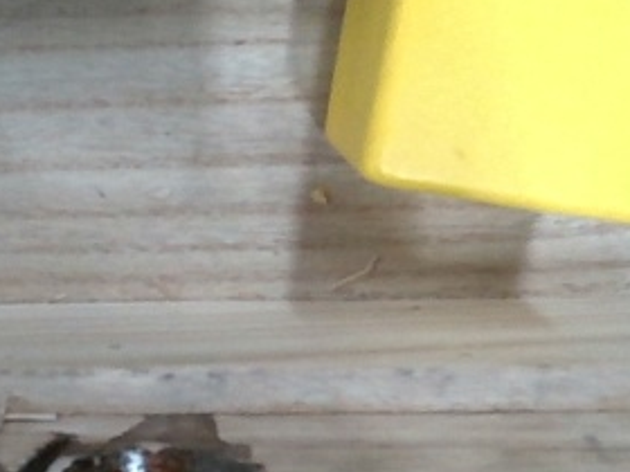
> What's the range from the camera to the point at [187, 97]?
approximately 7.3 inches
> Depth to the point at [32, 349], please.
approximately 6.4 inches
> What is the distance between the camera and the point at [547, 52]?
approximately 6.0 inches
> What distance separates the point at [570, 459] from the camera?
approximately 5.3 inches
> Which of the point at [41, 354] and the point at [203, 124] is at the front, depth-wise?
the point at [41, 354]
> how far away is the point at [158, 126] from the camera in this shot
approximately 7.3 inches
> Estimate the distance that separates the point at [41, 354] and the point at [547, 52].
approximately 4.1 inches
